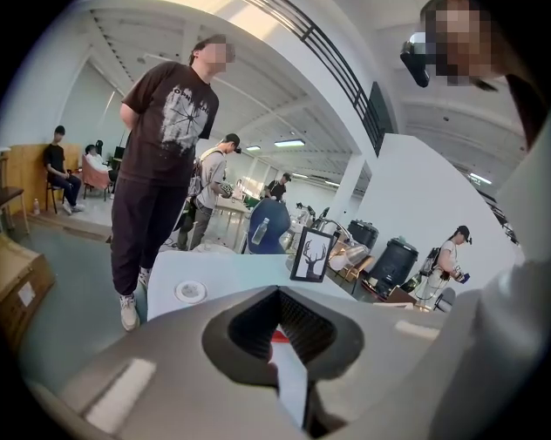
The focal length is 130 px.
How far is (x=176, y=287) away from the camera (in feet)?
0.687

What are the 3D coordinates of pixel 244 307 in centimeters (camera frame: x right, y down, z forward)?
(-1.9, 5.3, 7.0)

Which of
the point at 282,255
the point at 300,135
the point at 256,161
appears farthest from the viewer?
the point at 256,161

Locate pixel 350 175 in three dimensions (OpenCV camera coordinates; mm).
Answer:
(1501, -891, 2347)

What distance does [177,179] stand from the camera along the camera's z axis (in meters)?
0.540

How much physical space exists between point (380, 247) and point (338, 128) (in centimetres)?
240.1

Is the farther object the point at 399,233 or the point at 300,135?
the point at 300,135

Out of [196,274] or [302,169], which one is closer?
[196,274]

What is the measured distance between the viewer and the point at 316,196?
15.491ft

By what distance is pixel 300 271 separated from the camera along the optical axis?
449 mm

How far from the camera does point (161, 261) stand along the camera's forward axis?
0.270 m

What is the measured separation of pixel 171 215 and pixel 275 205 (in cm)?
88.7

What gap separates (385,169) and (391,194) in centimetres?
65.4

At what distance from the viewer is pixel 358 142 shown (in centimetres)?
197.6

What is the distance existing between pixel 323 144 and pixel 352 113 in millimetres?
1368

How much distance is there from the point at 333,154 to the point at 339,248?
2495 millimetres

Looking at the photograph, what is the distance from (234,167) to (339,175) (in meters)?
3.791

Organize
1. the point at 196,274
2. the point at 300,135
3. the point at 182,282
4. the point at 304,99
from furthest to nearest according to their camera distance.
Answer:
the point at 300,135
the point at 304,99
the point at 196,274
the point at 182,282

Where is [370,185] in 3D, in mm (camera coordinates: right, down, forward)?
(2246, -836, 2688)

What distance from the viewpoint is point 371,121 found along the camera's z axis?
7.443 ft

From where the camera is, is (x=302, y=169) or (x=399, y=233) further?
(x=302, y=169)

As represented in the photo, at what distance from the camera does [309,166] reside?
451.0 centimetres

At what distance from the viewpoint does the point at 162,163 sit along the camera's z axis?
43.3 centimetres
